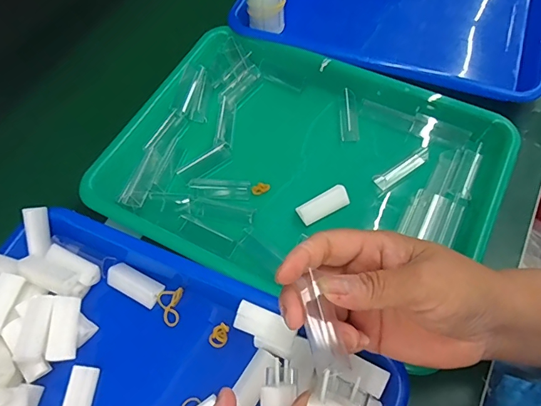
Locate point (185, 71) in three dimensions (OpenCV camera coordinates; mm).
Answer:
(-90, -138, 441)

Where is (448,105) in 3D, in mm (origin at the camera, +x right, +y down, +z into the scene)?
(169, -92, 398)

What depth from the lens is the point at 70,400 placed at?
299mm

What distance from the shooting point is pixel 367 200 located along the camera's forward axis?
389mm

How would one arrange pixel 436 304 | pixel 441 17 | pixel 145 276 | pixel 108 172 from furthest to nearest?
1. pixel 441 17
2. pixel 108 172
3. pixel 145 276
4. pixel 436 304

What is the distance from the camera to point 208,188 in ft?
1.276

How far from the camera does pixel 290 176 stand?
1.304 ft

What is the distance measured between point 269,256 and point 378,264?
120 mm

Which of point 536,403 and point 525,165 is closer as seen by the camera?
point 536,403

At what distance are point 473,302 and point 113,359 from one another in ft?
0.852

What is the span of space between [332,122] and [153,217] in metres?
0.198

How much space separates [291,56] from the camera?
441 millimetres

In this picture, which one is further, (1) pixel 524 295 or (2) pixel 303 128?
(2) pixel 303 128

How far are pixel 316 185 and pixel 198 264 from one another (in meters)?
0.134

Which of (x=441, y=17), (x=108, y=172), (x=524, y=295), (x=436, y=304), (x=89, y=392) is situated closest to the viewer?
(x=436, y=304)

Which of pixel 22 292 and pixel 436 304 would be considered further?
pixel 22 292

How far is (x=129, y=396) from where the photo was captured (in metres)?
0.313

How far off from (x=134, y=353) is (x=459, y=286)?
0.243 metres

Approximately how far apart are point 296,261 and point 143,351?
6.90 inches

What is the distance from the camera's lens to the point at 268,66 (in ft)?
1.483

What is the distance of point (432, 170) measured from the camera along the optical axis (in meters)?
0.395

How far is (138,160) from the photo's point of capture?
1.339 feet

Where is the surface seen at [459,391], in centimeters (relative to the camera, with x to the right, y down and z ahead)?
(13.9, 13.9, 30.8)
